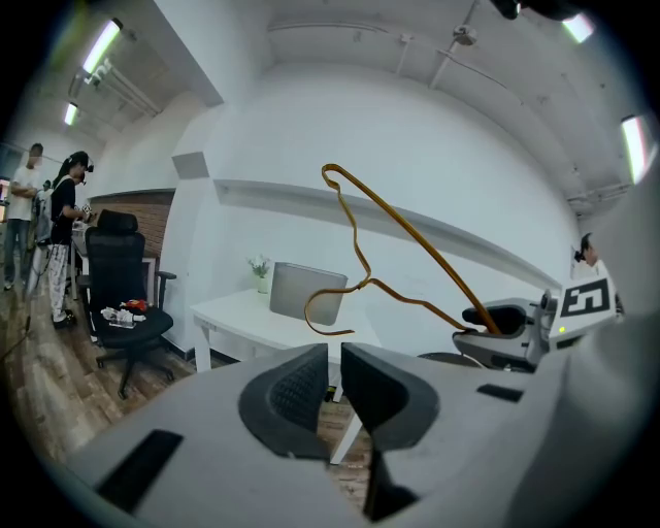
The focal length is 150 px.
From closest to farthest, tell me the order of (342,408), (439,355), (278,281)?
(278,281) < (439,355) < (342,408)

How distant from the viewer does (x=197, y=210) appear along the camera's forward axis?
0.880 metres

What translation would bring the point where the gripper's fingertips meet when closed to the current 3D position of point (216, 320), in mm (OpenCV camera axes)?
(-419, 147, 351)

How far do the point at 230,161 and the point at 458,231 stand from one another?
174.5cm

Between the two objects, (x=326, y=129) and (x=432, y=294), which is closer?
(x=326, y=129)

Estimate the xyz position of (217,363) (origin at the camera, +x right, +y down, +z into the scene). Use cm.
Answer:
(-97.7, 85.1, 101.5)

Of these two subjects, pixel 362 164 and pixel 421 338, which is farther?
pixel 421 338

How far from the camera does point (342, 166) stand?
0.887m

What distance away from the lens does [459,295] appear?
3.370 ft

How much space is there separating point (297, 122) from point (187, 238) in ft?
3.836

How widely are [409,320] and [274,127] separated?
5.742 feet

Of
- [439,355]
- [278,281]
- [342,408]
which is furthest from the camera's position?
[342,408]

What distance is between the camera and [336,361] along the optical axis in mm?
435

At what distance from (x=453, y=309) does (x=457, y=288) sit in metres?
0.176

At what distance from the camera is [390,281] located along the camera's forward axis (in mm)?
1041

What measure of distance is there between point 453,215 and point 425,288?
554 mm

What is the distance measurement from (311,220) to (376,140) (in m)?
0.721

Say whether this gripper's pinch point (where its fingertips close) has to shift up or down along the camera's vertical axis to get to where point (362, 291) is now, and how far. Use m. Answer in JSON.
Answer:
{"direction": "down", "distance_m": 0.134}

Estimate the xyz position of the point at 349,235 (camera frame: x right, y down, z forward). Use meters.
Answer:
(0.119, -0.195, 1.046)

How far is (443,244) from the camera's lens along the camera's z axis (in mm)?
1027

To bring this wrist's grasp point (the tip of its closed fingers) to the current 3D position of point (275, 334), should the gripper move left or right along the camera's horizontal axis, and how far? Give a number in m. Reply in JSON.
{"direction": "left", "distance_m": 0.201}

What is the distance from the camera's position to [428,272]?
103.3cm

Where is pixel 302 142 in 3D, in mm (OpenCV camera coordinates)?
(-197, -827, 892)

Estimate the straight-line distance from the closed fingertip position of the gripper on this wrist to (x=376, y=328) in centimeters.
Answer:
106.9

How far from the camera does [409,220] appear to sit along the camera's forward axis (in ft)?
3.371

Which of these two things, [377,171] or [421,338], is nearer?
[377,171]

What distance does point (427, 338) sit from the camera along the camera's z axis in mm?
1036
